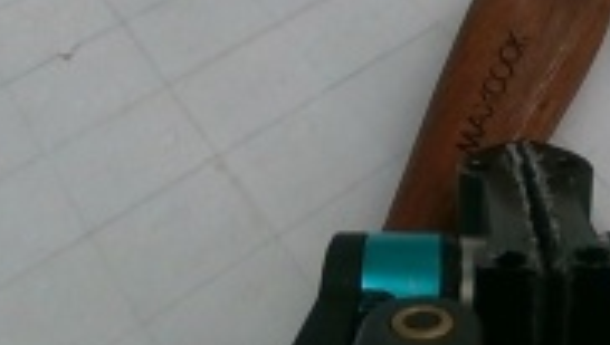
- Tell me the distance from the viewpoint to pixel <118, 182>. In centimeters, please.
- Depth: 13.1 cm.
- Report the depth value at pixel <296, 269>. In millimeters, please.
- Close to 116 mm.
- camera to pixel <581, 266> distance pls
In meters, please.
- Around 0.067 m.
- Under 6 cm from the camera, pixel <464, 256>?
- no
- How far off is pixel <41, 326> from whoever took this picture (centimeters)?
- About 11.9 cm.
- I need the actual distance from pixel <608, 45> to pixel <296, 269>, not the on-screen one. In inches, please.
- About 2.7 in apart.
